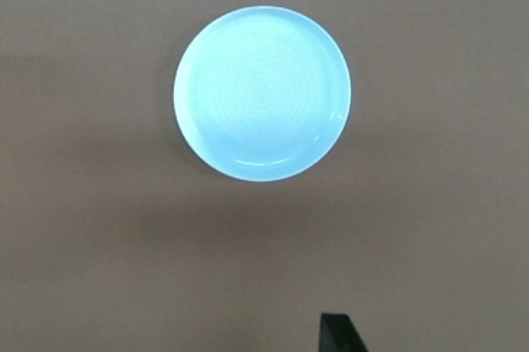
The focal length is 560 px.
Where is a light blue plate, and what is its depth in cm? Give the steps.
Position in the image: (262, 79)
Endpoints: (174, 93), (350, 93)
Size in pixels = 350 - 174 = 176 px
True size ≈ 18.3 cm
Depth = focal length * true size / size in pixels = 560 * 18.3 / 176 = 58.2 cm
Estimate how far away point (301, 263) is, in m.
0.633
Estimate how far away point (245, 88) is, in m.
0.591
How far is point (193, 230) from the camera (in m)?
0.627
